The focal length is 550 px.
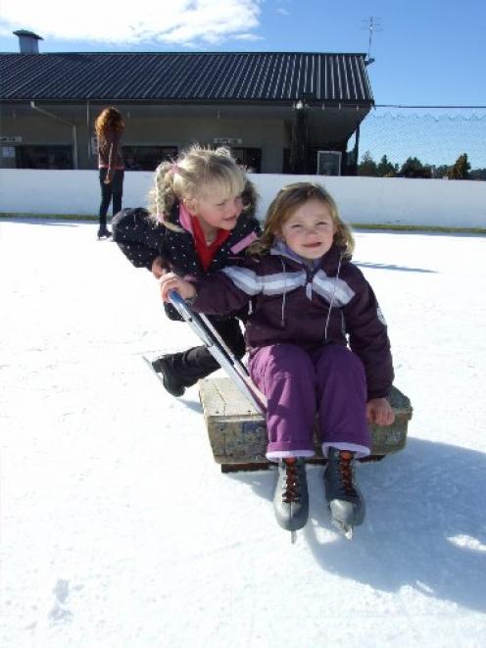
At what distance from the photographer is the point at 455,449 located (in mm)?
1567

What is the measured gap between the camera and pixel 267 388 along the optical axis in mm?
1330

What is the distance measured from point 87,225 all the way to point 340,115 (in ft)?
23.1

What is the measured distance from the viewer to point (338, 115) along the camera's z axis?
12.5m

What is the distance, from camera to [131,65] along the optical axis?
49.7 ft

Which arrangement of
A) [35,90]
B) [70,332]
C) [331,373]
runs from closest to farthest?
[331,373] < [70,332] < [35,90]

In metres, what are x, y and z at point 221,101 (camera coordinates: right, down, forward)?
(-0.47, -4.94, 12.17)

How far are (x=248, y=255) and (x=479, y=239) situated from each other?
7.05m

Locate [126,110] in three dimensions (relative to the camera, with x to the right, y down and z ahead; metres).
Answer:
(-2.78, -5.12, 13.14)

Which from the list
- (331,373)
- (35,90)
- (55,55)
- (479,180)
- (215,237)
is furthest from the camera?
(55,55)

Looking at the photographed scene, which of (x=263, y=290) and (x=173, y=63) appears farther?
(x=173, y=63)

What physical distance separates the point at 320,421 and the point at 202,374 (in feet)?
2.05

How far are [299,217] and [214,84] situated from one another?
1292cm

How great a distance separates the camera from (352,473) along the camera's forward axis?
4.07 feet

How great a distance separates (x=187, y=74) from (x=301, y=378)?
14303mm

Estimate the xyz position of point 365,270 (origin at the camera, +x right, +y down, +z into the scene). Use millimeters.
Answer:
(1027, -450, 4578)

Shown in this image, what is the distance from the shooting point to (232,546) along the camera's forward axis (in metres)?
1.15

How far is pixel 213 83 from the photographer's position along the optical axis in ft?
43.4

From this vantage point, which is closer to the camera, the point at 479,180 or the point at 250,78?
the point at 479,180

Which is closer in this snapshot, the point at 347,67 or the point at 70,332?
the point at 70,332

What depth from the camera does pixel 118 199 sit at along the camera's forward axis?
19.1ft

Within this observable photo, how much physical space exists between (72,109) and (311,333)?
13.5 metres

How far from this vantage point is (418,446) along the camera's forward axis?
158 centimetres
